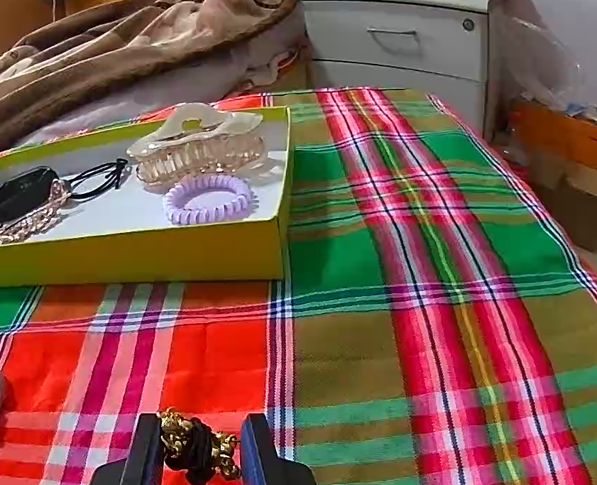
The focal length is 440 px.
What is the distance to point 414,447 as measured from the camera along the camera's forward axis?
0.443 ft

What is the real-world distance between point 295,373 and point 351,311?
0.039 metres

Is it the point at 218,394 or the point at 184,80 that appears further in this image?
the point at 184,80

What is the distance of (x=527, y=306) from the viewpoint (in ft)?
0.601

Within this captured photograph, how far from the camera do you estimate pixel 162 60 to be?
2.172 ft

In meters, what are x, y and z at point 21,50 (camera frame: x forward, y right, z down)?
(1.158, -0.864, -0.700)

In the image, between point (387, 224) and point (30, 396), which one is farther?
point (387, 224)

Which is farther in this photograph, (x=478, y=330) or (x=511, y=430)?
(x=478, y=330)

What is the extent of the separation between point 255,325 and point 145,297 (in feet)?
0.197

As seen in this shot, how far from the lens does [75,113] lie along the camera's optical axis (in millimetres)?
585

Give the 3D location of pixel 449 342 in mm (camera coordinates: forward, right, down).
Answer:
(171, 64, 38)

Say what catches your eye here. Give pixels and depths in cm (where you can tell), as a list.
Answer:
- grey nightstand (400, 41): 79.6 cm
- bed (59, 62)
- yellow tray (88, 263): 20.2 cm
- plaid cloth (450, 339): 17.2 cm

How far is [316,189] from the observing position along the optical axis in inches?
10.80

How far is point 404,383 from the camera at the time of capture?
15.7 cm

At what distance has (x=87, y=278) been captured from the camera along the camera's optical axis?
209mm

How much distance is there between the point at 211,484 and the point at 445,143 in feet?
0.908

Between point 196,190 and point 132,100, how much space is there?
0.451 metres

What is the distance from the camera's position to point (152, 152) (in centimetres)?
26.3
